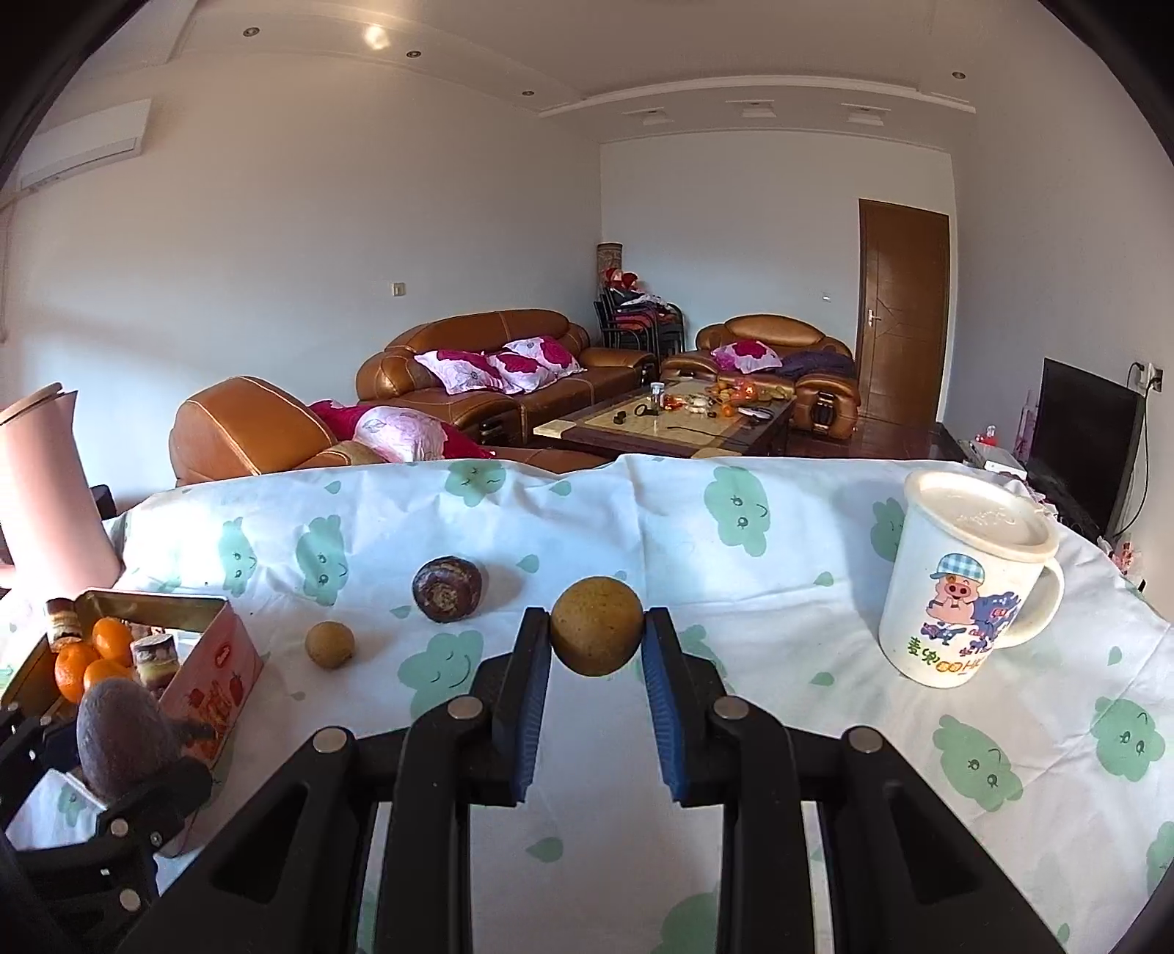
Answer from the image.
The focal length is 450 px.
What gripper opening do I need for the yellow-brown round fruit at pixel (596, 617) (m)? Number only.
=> 0.023
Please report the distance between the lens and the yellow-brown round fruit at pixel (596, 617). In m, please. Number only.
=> 0.109
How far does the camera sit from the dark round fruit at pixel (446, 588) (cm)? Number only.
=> 24.4
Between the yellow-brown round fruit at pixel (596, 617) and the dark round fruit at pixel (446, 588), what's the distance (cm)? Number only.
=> 16.0
